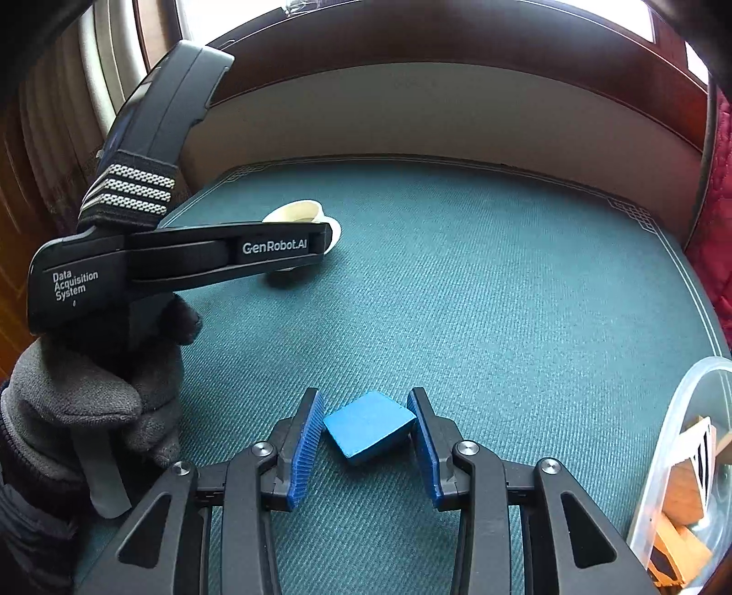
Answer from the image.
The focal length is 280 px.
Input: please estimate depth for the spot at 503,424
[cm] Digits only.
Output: 11.5
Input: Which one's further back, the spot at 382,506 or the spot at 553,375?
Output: spot at 553,375
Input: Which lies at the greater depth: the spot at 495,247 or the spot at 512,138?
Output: spot at 512,138
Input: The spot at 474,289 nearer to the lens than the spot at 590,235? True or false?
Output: true
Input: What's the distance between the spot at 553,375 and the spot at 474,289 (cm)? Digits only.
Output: 7.6
